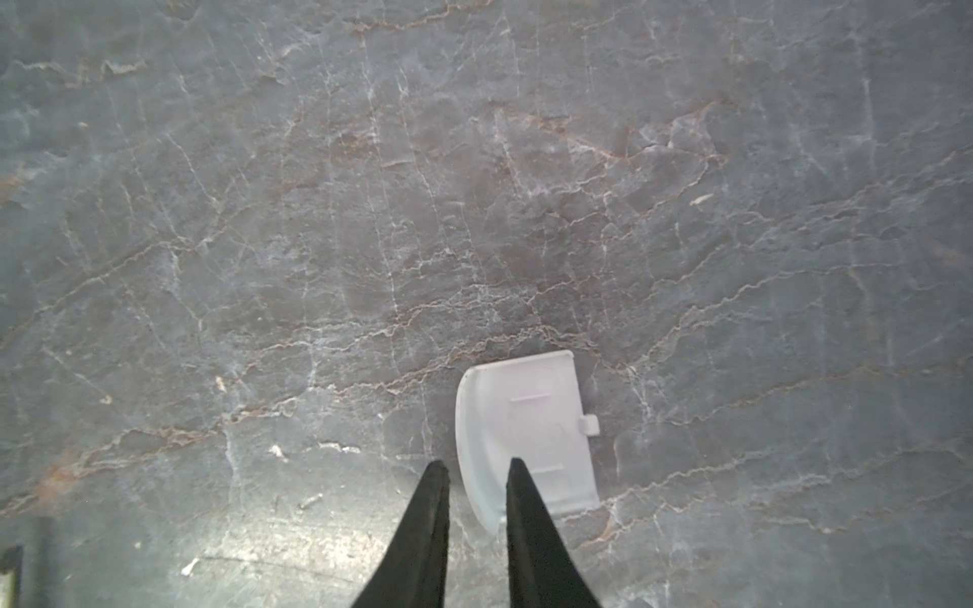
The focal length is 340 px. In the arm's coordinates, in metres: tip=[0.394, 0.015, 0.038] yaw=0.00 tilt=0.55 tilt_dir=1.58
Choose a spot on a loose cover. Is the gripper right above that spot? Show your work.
Loose cover: pixel (531, 421)
Going straight down, the gripper lands at: (475, 455)
Error right in the picture ≈ 0.020 m
Error up in the picture ≈ 0.010 m
Picture right, in the arm's axes = (cos(yaw), sin(yaw)) = (cos(0.00), sin(0.00)) = (1.000, 0.000)
Picture up, in the arm's axes = (-sin(yaw), cos(yaw)) = (0.000, 1.000)
Move = error right · picture right + error up · picture up = 0.020 · (1.000, 0.000) + 0.010 · (0.000, 1.000) = (0.020, 0.010) m
New position = tip + move = (0.394, 0.015) + (0.020, 0.010) = (0.414, 0.025) m
Length of the move = √(0.020² + 0.010²) = 0.022 m
Lined up (within 0.02 m)? 0.022 ≥ 0.02, so no
